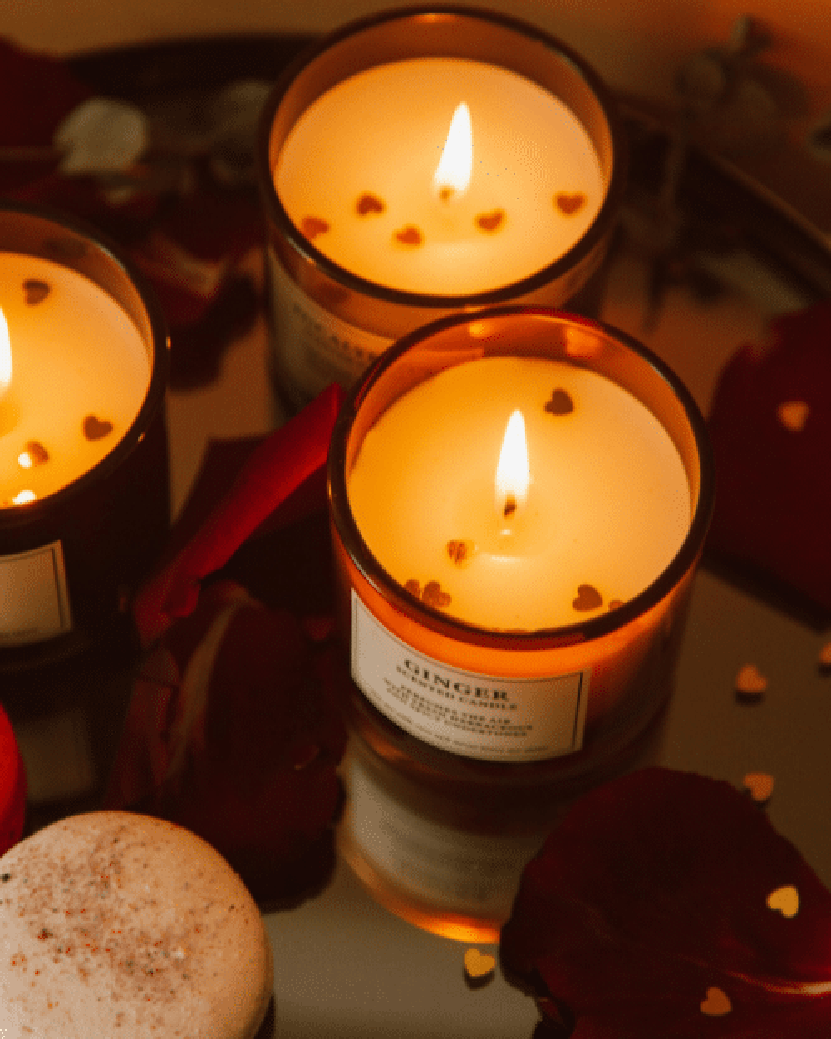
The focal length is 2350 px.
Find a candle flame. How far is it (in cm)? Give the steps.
Pixel: (512, 467)
Opposite edges: (509, 517), (517, 411)
Size in pixels = √((517 − 509)² + (517 − 411)²) = 106 px
Actual size ≈ 2.1 cm
Depth = focal length × actual size / size in pixels = 2350 × 2.1 / 106 = 46.6 cm
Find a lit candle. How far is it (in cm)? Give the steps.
Pixel: (516, 541)
Opposite edges: (499, 780), (532, 311)
Size in pixels = √((532 − 499)² + (780 − 311)²) = 470 px
Actual size ≈ 9.2 cm
Depth = focal length × actual size / size in pixels = 2350 × 9.2 / 470 = 46.0 cm
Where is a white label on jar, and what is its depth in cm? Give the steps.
Pixel: (466, 700)
Opposite edges: (353, 662), (582, 738)
Size in pixels = √((582 − 353)² + (738 − 662)²) = 241 px
Actual size ≈ 4.6 cm
Depth = focal length × actual size / size in pixels = 2350 × 4.6 / 241 = 44.9 cm
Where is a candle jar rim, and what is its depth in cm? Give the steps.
Pixel: (540, 634)
Opposite edges: (331, 461), (713, 497)
Size in pixels = √((713 − 331)² + (497 − 461)²) = 384 px
Actual size ≈ 7.1 cm
Depth = focal length × actual size / size in pixels = 2350 × 7.1 / 384 = 43.5 cm
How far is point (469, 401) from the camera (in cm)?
47.6
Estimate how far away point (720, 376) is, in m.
0.527
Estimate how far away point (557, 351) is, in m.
0.473
